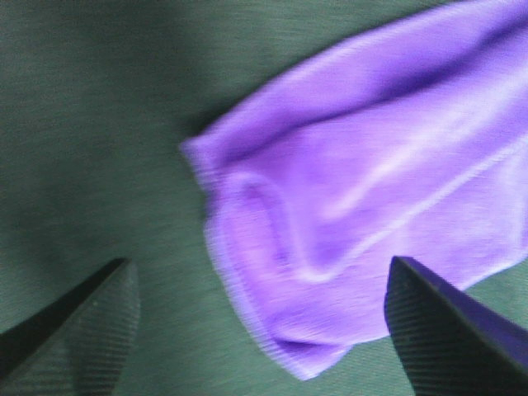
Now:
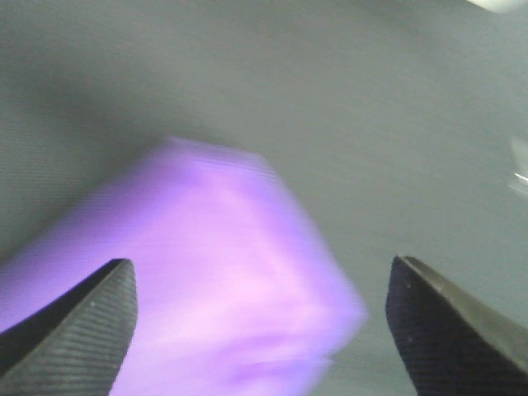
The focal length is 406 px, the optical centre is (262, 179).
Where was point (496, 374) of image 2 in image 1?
on the gripper
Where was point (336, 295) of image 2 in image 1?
out of view
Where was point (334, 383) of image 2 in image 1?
out of view
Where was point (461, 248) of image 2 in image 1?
out of view
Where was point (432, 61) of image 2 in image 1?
out of view
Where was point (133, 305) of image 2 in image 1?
on the gripper
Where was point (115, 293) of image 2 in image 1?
on the gripper
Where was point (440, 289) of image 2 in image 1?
on the gripper
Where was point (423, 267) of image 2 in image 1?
on the gripper
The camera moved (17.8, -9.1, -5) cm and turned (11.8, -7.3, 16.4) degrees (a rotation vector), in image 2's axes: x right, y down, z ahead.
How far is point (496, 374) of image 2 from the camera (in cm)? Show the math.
Match in image 1: it moves with the camera, so can't triangulate
Depth by eye ≈ 7.1 cm
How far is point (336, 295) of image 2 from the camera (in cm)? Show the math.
Match in image 1: out of view, so can't triangulate
Depth by eye ≈ 27.9 cm
